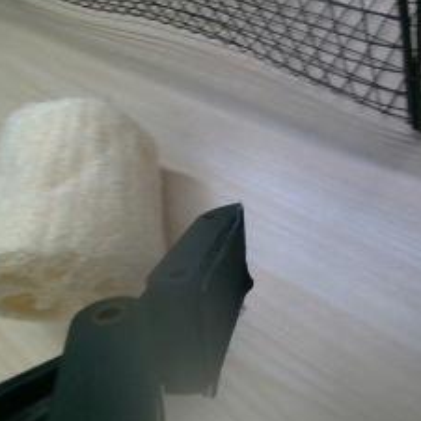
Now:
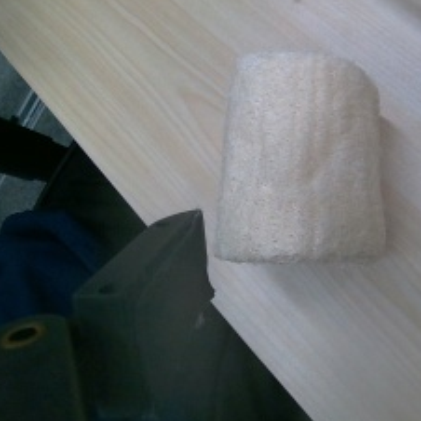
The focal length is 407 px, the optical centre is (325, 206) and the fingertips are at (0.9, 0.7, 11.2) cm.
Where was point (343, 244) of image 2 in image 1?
[86, 244]
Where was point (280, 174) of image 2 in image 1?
[20, 185]
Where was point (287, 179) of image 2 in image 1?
[26, 188]
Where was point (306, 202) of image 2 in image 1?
[43, 204]
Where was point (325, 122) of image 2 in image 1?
[75, 143]
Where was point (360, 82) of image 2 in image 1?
[120, 118]
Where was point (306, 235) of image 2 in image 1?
[36, 232]
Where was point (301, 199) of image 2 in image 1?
[37, 202]
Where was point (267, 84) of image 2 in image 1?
[24, 124]
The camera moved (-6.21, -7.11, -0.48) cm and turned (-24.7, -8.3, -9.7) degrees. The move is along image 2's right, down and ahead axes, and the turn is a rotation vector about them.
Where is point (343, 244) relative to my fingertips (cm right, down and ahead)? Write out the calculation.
Match in image 1: (86, 244)
Lens distortion: small
With the camera's turn undone = (86, 244) rotated by (24.7, 8.3, 9.7) degrees = (158, 30)
Disparity in y = 30 - 244 = -214 px
Pixels from centre = 30 - 206 = -176 px
Depth = (focal length · move down - pixels from centre · move ahead) / disparity = (407 · (-7.11) - (-176) · (-0.48)) / (-214) = (-2893.77 - 84.48) / (-214) = -2978.25 / (-214) = 13.9 cm
Right of the camera = (x - centre x) · depth / focal length = (343 - 325) · 13.9 / 407 = 0.6 cm
Down from the camera = (y - centre y) · depth / focal length = (244 - 206) · 13.9 / 407 = 1.3 cm
Offset = (right, down, depth) - fingertips = (0.6, 1.3, 13.9) - (0.9, 0.7, 11.2) = (-0.3, 0.6, 2.7) cm
Between the fingers? no
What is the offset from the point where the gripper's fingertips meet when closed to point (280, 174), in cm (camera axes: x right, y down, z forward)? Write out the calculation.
Match in image 1: (20, 185)
Lens distortion: small
With the camera's turn undone = (20, 185) rotated by (24.7, 8.3, 9.7) degrees = (91, -47)
Disparity in y = -47 - 174 = -221 px
Pixels from centre = -47 - 206 = -253 px
Depth = (focal length · move down - pixels from centre · move ahead) / disparity = (407 · (-7.11) - (-253) · (-0.48)) / (-221) = (-2893.77 - 121.44) / (-221) = -3015.21 / (-221) = 13.6 cm
Right of the camera = (x - centre x) · depth / focal length = (280 - 325) · 13.6 / 407 = -1.5 cm
Down from the camera = (y - centre y) · depth / focal length = (174 - 206) · 13.6 / 407 = -1.1 cm
Offset = (right, down, depth) - fingertips = (-1.5, -1.1, 13.6) - (0.9, 0.7, 11.2) = (-2.4, -1.8, 2.4) cm
Between the fingers? no
